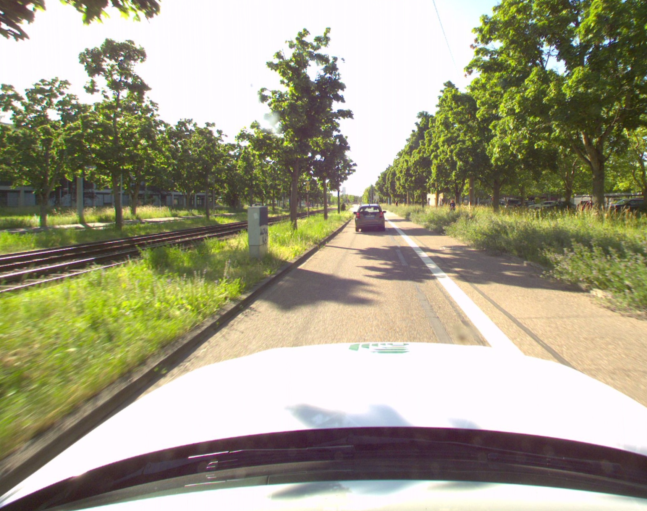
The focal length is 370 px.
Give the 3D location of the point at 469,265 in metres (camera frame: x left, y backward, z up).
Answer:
(-3.53, -8.61, -0.26)

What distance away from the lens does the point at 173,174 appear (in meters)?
55.3

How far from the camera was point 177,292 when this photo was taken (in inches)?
246

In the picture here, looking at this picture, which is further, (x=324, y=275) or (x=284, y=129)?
(x=284, y=129)

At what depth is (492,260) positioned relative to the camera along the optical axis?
9158 millimetres

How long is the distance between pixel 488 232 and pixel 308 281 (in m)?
6.75

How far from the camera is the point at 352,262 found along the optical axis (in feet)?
32.5

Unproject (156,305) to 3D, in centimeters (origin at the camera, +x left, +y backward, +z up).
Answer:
(190, -475, -54)

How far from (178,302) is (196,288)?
29 centimetres

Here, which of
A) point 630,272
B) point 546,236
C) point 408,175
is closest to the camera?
point 630,272

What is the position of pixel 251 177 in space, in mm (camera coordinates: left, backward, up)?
(8369, -44687, 9261)

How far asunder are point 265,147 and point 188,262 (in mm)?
5278

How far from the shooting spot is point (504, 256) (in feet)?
31.3

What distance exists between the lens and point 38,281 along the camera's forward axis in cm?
1012

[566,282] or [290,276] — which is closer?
[566,282]

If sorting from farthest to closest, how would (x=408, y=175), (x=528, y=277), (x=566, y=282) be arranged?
(x=408, y=175)
(x=528, y=277)
(x=566, y=282)

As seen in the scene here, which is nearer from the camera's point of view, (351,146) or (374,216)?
(374,216)

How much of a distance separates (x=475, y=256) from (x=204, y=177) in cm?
2775

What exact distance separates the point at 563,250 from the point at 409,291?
2840mm

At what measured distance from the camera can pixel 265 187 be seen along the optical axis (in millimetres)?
54155

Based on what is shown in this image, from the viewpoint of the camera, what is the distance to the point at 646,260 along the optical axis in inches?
213

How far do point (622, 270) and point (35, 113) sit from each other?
4122 centimetres

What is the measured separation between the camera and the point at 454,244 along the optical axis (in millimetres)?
12870
